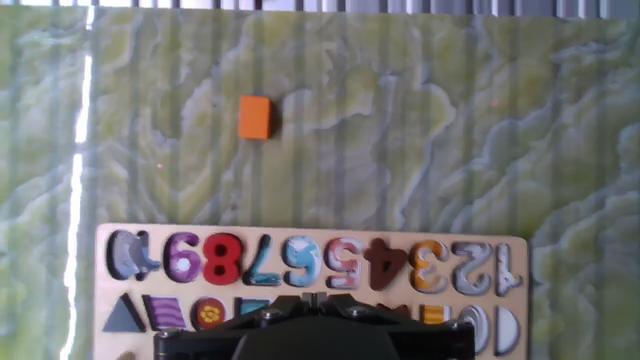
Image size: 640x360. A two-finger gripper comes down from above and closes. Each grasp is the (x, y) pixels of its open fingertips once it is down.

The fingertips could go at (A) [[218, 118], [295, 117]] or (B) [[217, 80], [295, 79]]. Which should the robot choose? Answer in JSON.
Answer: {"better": "A", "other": "misses"}

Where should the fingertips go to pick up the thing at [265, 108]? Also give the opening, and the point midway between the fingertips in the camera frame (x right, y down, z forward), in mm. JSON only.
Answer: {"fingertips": [[231, 118], [282, 120]], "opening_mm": 49, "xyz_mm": [-63, -54, 431]}

